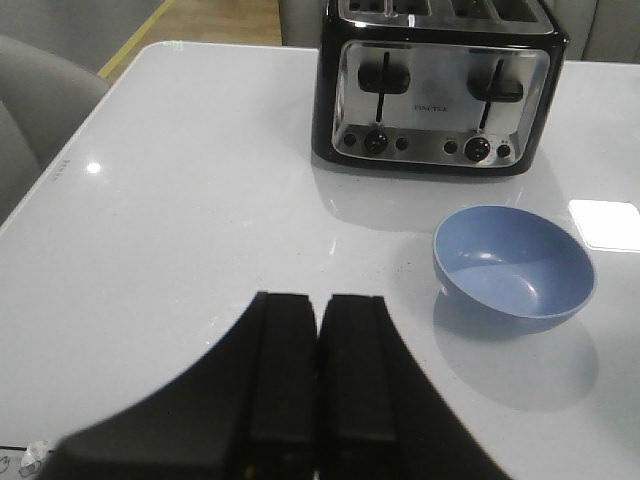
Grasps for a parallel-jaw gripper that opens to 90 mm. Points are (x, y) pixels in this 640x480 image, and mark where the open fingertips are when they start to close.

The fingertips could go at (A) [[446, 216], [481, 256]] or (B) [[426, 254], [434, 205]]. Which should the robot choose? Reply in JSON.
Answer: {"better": "A", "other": "finger_hits_object"}

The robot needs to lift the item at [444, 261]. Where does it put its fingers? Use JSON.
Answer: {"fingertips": [[463, 345], [481, 297]]}

